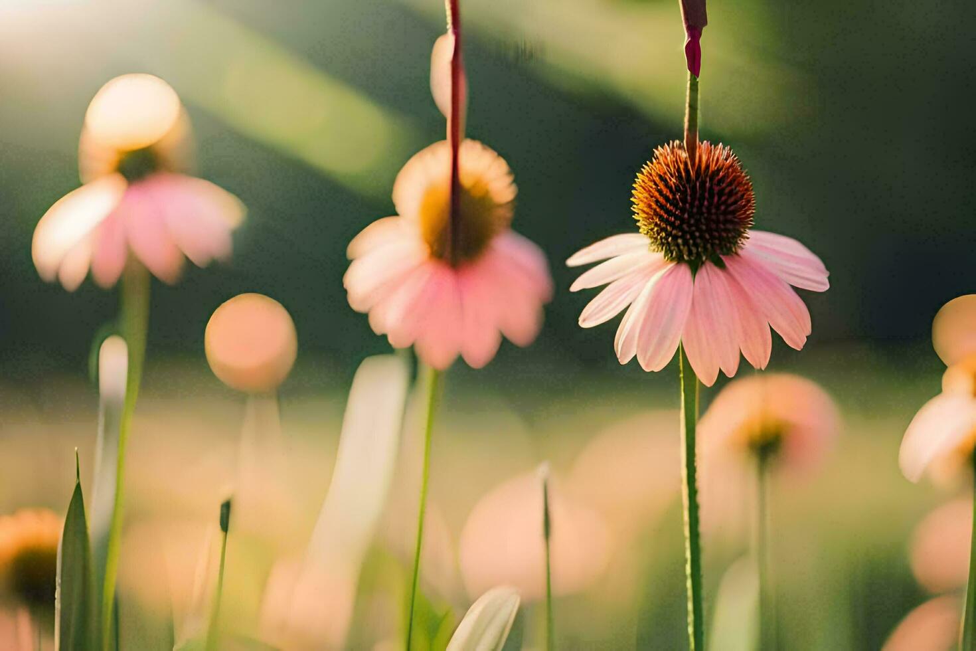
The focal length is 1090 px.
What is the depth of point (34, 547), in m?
0.381
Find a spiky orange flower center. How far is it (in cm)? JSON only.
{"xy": [694, 202], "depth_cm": 30.3}
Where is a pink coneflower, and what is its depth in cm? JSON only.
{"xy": [698, 268], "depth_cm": 29.6}
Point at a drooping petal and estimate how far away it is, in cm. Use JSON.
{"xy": [710, 327], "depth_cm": 28.2}
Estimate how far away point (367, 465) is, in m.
0.374
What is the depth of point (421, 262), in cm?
35.7
